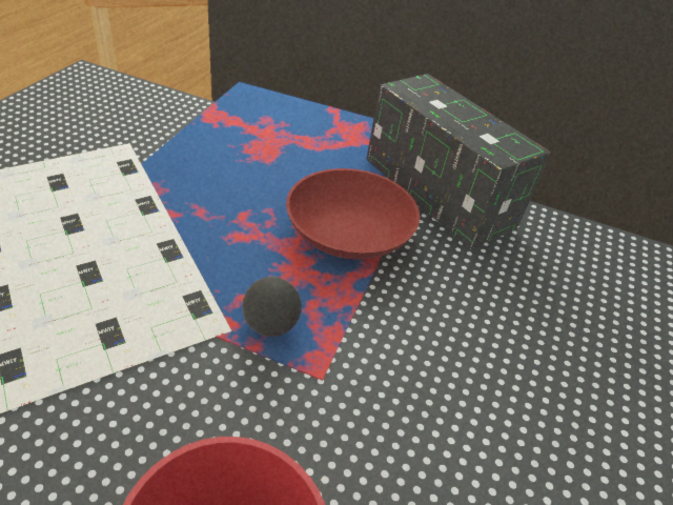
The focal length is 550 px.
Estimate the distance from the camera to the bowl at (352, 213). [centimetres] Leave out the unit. 55.2
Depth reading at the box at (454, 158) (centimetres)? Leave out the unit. 51.4
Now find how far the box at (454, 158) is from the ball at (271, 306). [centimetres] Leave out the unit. 23.2
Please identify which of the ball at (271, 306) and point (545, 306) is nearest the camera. ball at (271, 306)
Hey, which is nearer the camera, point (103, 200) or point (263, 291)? point (263, 291)
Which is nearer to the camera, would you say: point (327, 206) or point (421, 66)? point (327, 206)
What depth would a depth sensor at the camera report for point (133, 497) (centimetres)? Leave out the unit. 22.8
